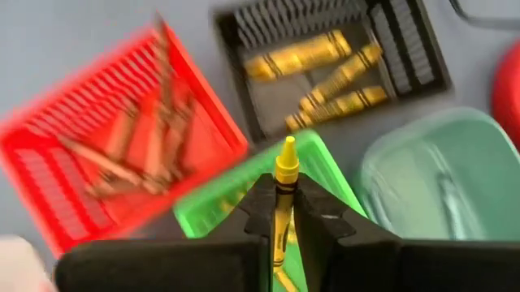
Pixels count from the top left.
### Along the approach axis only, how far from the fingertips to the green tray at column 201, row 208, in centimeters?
7.2 cm

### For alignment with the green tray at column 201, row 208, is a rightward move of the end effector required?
No

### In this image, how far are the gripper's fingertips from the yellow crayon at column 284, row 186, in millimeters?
16 mm

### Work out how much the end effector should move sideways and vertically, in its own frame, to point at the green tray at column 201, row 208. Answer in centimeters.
Left: 5.2 cm / down: 5.8 cm

